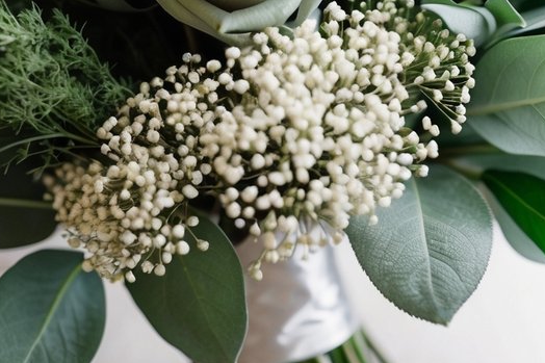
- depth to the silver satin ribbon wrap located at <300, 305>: 0.546 meters
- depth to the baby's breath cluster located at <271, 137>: 0.451 meters
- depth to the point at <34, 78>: 0.479 meters
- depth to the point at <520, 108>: 0.497 meters
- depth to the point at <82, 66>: 0.489 meters
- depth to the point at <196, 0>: 0.459 meters
